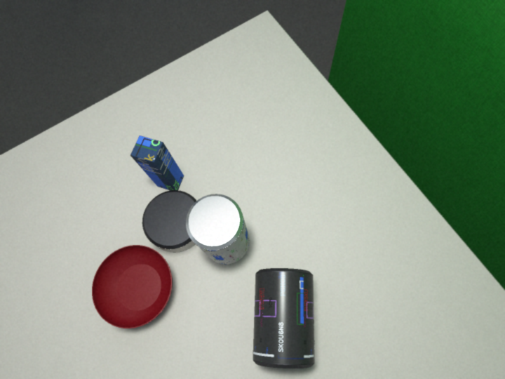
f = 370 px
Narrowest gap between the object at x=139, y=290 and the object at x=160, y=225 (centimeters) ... 0.5
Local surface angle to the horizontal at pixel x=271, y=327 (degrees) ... 25
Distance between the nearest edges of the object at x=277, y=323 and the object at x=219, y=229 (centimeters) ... 3.3
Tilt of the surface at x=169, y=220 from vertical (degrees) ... 90
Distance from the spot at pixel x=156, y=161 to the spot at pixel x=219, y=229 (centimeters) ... 12.3
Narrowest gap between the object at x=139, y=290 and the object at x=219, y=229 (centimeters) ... 5.0
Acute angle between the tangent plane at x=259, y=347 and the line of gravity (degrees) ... 39
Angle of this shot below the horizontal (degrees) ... 71
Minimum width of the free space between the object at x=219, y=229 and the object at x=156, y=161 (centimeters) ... 7.5
